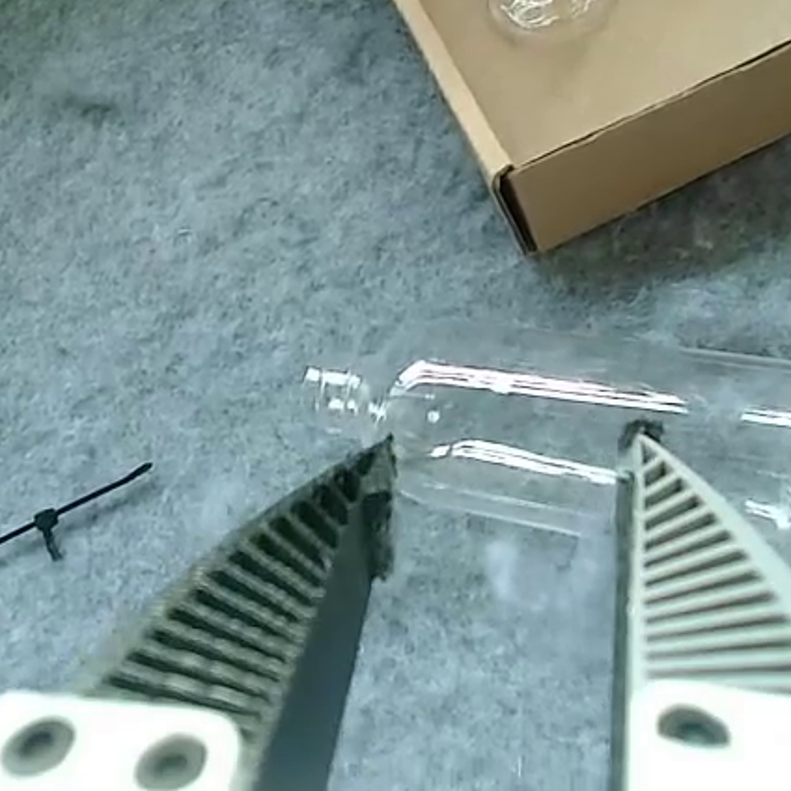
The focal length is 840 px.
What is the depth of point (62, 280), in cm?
26.2
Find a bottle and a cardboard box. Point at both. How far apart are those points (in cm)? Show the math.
Bottle: pixel (504, 418), depth ~ 19.9 cm
Cardboard box: pixel (771, 8), depth ~ 21.5 cm
Difference in the image plane ~ 12.4 cm
Depth difference = 21.5 - 19.9 = 1.6 cm
Total distance = sqrt(difference in the image plane**2 + depth difference**2) = sqrt(12.4**2 + 1.6**2) = 12.5 cm
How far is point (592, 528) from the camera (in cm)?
18.9
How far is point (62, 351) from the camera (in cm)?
25.3
